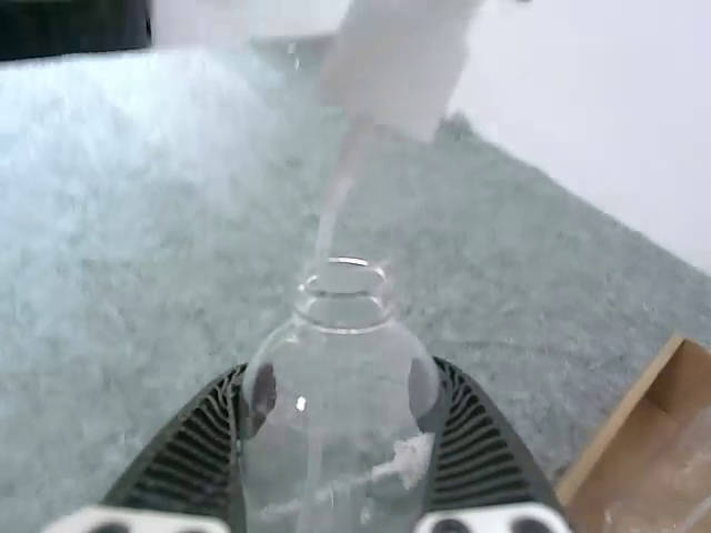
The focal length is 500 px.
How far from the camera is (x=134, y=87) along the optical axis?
16.89 inches

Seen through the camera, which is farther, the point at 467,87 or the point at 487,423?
the point at 467,87

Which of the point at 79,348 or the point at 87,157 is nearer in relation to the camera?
the point at 79,348

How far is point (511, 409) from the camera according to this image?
0.859ft

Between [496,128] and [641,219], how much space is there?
0.491ft

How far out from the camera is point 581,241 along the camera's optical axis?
37.5 cm

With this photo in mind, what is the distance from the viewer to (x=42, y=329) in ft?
0.84

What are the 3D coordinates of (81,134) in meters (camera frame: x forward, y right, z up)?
(0.372, -0.210, 0.098)

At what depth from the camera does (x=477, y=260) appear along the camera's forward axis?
34.0 centimetres

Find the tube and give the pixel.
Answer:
(333, 211)

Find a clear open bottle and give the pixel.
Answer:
[333, 389]

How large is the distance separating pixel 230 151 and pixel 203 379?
19.9 centimetres

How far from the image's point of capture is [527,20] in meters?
0.43

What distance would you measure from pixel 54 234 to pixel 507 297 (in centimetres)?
28.0

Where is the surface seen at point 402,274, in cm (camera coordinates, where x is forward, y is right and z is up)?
(32.0, 2.4, -0.5)

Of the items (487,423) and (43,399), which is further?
(43,399)

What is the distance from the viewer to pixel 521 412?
262 mm

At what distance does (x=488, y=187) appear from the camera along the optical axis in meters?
0.40

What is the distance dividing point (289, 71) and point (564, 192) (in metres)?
0.29
